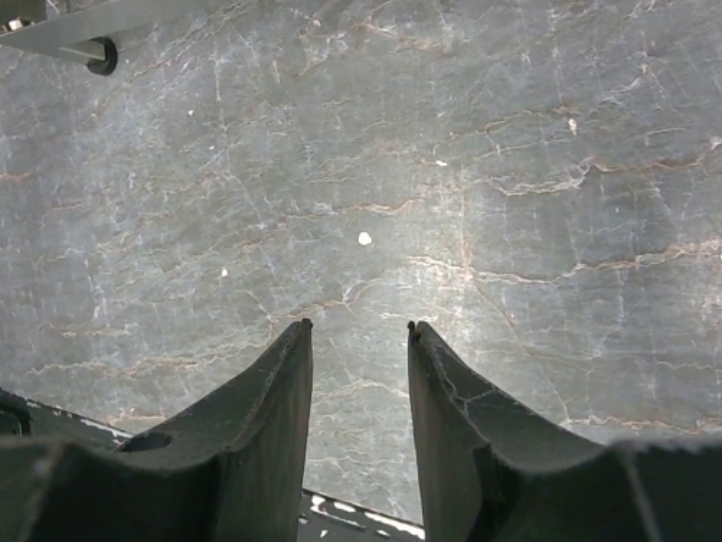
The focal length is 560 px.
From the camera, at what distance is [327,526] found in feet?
1.05

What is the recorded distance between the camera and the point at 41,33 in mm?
300

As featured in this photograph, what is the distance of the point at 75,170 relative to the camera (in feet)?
1.28

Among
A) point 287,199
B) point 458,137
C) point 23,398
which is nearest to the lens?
point 458,137

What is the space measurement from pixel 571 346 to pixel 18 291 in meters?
0.41

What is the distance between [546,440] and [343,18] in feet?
0.83

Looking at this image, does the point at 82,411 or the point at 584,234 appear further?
the point at 82,411

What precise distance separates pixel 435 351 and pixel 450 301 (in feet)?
0.50

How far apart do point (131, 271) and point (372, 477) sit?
0.21 meters

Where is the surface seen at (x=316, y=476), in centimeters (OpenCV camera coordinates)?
(-2.6, 11.8, 32.2)

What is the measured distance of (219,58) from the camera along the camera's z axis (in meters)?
0.32

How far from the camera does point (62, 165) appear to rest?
1.302 feet

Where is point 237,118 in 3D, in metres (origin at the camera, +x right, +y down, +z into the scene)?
(-0.070, -0.085, 0.317)

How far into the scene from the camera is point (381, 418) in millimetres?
296

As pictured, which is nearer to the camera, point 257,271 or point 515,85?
point 515,85

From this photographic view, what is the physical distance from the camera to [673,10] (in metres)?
0.21

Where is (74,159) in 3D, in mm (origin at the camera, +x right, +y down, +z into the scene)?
(-199, -77, 390)

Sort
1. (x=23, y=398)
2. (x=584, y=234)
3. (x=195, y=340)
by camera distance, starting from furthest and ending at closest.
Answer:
(x=23, y=398), (x=195, y=340), (x=584, y=234)

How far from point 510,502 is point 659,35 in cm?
22.4

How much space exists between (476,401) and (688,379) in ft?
0.57

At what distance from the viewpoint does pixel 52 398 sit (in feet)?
1.44

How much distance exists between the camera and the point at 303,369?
118 millimetres

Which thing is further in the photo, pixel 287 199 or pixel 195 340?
pixel 195 340
